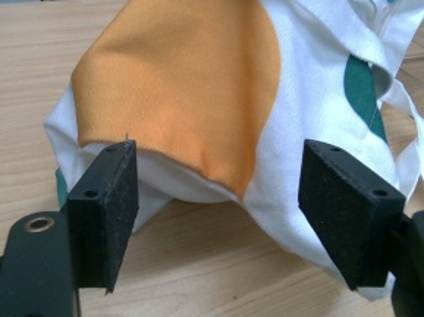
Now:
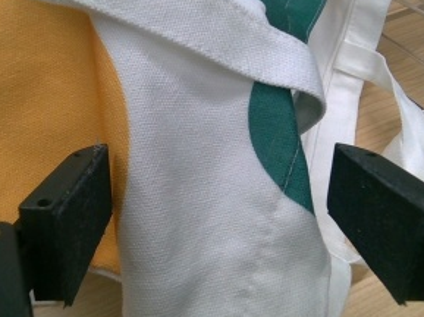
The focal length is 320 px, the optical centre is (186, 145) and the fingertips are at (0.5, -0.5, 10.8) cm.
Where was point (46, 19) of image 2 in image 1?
out of view
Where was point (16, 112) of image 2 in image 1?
[176, 50]
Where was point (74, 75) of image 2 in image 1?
[220, 33]
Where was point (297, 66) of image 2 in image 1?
[375, 52]
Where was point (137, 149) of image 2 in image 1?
[286, 76]
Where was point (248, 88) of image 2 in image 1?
[344, 59]
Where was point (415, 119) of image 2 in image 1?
out of view
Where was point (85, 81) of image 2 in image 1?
[228, 38]
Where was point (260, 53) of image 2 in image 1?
[356, 37]
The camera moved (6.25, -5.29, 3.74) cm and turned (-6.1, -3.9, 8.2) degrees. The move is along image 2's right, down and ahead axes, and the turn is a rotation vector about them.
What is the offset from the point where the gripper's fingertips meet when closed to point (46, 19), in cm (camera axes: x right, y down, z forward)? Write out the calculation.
In image 1: out of view, so can't triangulate
Depth by eye ≈ 11.7 cm
Right of the camera = (x − centre x) × depth ÷ focal length = (46 − 186) × 11.7 ÷ 320 = -5.1 cm
Down from the camera = (y − centre y) × depth ÷ focal length = (19 − 145) × 11.7 ÷ 320 = -4.6 cm
From the fingertips = (right, down, depth) − fingertips = (-5.1, -4.6, 11.7) − (0.5, -0.5, 10.8) = (-5.6, -4.1, 0.9) cm
Would closing now pinch that exact spot? no
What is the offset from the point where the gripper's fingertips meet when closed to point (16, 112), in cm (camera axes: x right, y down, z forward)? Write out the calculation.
In image 1: (176, 50)
Lens distortion: small
Corrected for the turn = (176, 50) rotated by (6.1, 3.9, -8.2) degrees = (181, 13)
Shift in x = 181 − 16 = 165 px
Pixels from centre = 181 − 186 = -5 px
Depth = (focal length × move right − pixels from centre × move ahead) ÷ shift = (320 × 6.25 − (-5) × 3.74) ÷ 165 = (2000 − (-18.7)) ÷ 165 = 2018.7 ÷ 165 = 12.2 cm
Right of the camera = (x − centre x) × depth ÷ focal length = (16 − 186) × 12.2 ÷ 320 = -6.5 cm
Down from the camera = (y − centre y) × depth ÷ focal length = (112 − 145) × 12.2 ÷ 320 = -1.3 cm
From the fingertips = (right, down, depth) − fingertips = (-6.5, -1.3, 12.2) − (0.5, -0.5, 10.8) = (-7.0, -0.8, 1.4) cm
Would closing now pinch that exact spot? no
